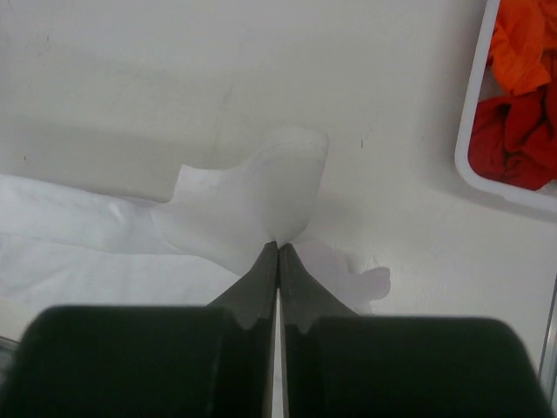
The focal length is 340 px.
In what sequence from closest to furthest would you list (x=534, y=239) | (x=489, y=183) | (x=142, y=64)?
(x=489, y=183), (x=534, y=239), (x=142, y=64)

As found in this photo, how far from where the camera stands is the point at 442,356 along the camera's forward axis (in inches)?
1.19

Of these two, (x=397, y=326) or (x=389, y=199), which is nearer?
(x=397, y=326)

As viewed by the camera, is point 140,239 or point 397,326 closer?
point 397,326

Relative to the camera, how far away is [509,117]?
401mm

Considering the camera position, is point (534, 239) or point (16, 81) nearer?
point (534, 239)

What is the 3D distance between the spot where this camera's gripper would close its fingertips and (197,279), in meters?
0.37

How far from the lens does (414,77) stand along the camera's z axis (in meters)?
0.51

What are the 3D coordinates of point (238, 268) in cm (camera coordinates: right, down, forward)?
(-5.8, 7.8, 48.6)

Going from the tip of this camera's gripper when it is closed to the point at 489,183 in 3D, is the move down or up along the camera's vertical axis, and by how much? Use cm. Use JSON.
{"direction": "up", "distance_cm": 5.1}

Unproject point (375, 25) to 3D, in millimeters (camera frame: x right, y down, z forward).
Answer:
(149, -291, 521)

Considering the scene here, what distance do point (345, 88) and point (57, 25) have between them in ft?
1.61

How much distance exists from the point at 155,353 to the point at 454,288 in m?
0.51

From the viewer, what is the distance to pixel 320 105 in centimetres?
51.0

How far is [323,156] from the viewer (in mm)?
498

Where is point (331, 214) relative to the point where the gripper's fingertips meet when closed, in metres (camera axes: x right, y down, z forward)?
(0.076, -0.016, 0.340)

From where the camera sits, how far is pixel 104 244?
513 millimetres

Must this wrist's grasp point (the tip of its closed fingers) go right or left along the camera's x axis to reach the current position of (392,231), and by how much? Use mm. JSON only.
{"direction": "right", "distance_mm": 162}

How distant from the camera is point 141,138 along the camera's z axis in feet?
1.73

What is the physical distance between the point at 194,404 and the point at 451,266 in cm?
50.5

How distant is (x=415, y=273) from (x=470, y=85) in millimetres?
246

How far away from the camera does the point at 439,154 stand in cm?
48.7

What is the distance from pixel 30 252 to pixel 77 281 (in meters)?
0.09

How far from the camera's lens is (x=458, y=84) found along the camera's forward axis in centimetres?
49.8

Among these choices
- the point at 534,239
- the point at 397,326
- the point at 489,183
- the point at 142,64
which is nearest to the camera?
the point at 397,326

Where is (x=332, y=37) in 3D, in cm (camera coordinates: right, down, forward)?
(8.2, -27.4, 52.4)

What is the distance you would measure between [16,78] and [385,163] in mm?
616
